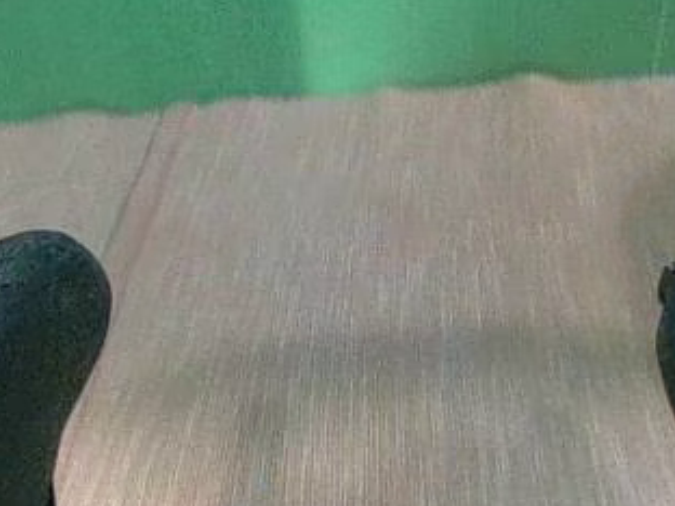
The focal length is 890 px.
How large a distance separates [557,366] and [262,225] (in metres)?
0.128

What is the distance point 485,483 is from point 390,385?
0.044 meters

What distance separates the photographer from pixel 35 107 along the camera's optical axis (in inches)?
16.82

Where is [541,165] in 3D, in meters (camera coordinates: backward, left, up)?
(-0.357, -0.082, 0.036)

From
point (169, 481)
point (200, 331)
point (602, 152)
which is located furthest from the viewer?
point (602, 152)

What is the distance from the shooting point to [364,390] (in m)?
0.276

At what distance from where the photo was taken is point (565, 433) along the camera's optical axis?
257mm

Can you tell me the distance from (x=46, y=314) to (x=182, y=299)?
233 mm

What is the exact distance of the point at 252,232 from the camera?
1.126ft

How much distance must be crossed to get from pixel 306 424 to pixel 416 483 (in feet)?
0.126

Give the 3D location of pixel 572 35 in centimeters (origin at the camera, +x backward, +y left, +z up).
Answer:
(-39.9, -10.7, 9.9)

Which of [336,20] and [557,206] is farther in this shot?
[336,20]

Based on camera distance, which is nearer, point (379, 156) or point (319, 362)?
point (319, 362)

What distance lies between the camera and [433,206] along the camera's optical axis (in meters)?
0.343

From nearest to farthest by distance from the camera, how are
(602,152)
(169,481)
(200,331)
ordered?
(169,481) < (200,331) < (602,152)

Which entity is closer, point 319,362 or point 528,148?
point 319,362

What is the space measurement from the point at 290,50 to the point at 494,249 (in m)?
0.149

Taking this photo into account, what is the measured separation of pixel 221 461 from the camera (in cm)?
25.9

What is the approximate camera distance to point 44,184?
38.3cm

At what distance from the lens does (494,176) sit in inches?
13.96

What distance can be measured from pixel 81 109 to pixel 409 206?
7.19 inches

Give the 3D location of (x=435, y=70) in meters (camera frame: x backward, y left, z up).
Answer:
(-0.411, -0.046, 0.086)

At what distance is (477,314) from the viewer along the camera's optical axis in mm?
295
